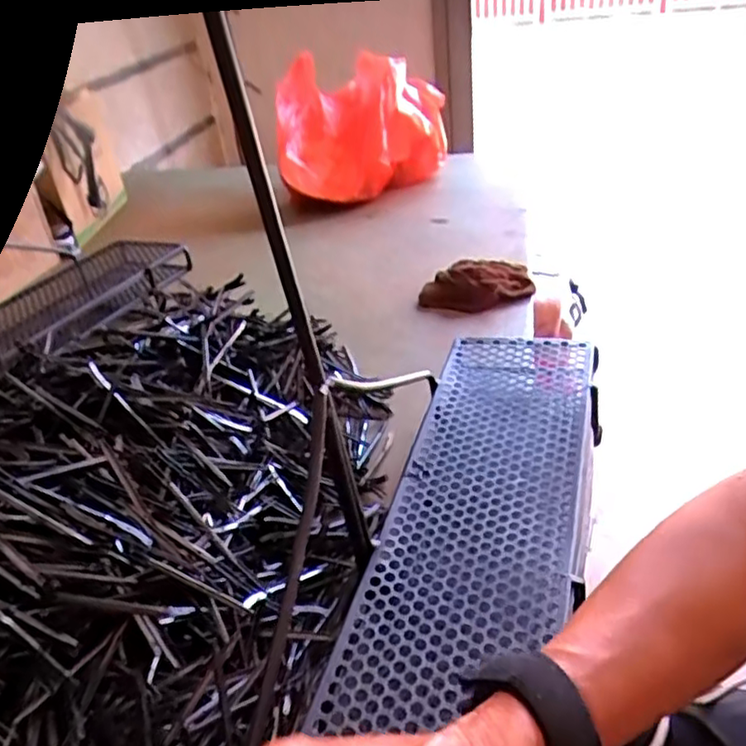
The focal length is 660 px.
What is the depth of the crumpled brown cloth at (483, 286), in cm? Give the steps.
Edges: (423, 286), (535, 286)
True size: about 15.9 cm
Apparent size = 535 - 423 = 112 px
Distance from the camera = focal length * true size / apparent size = 660 * 15.9 / 112 = 93.7 cm
